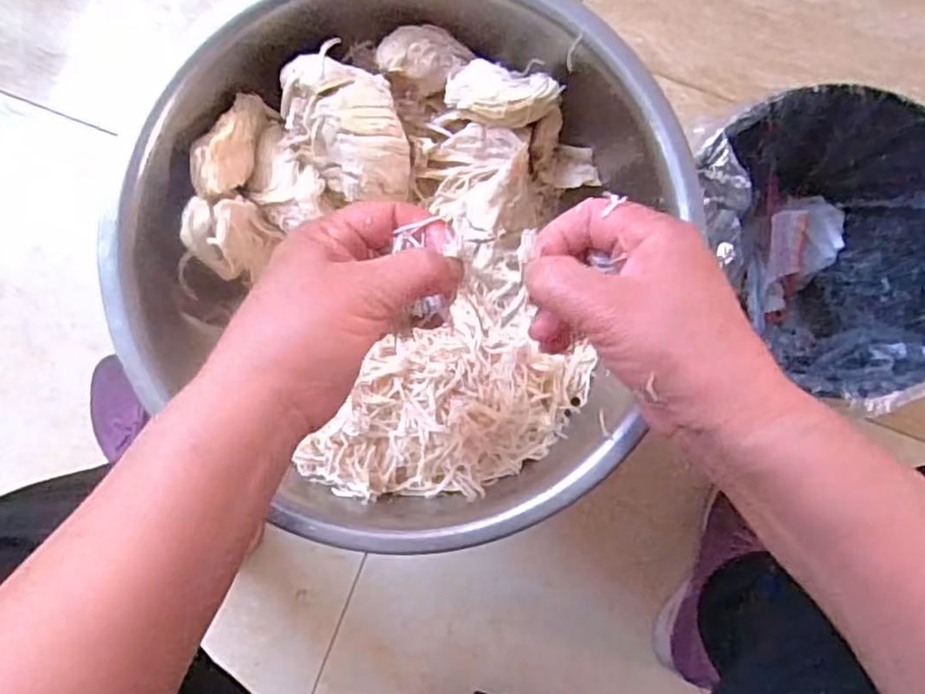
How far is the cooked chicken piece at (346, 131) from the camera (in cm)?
41.1
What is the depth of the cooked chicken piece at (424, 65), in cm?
42.4
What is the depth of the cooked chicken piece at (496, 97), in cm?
41.0
